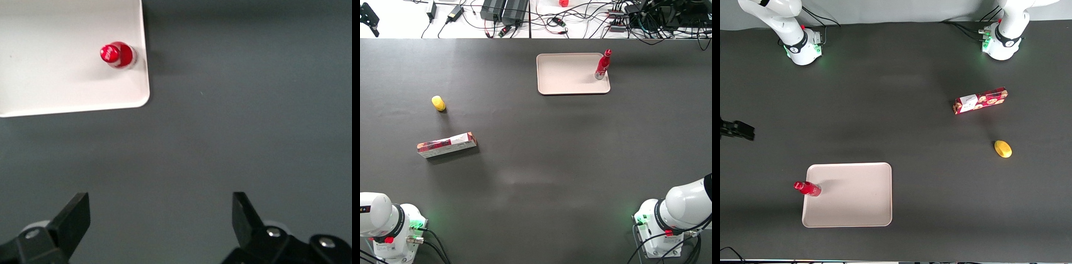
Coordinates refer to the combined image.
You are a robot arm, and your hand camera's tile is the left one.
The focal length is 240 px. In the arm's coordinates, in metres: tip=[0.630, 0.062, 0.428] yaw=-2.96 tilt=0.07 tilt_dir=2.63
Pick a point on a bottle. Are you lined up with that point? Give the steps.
Bottle: pixel (117, 56)
Where the gripper would land: (160, 103)
Error right in the image ≈ -0.067 m
Error up in the image ≈ 0.103 m
Image right, in the arm's axes = (cos(yaw), sin(yaw)) = (cos(-2.96), sin(-2.96)) = (-0.984, -0.181)
Image up, in the arm's axes = (-sin(yaw), cos(yaw)) = (0.181, -0.984)
Move = error right × image right + error up × image up = -0.067 × (-0.984, -0.181) + 0.103 × (0.181, -0.984) = (0.085, -0.089) m
New position = tip + move = (0.630, 0.062) + (0.085, -0.089) = (0.715, -0.027) m
Length of the move = √(0.085² + (-0.089)²) = 0.123 m
Lined up (within 0.02 m)? 0.123 ≥ 0.02, so no
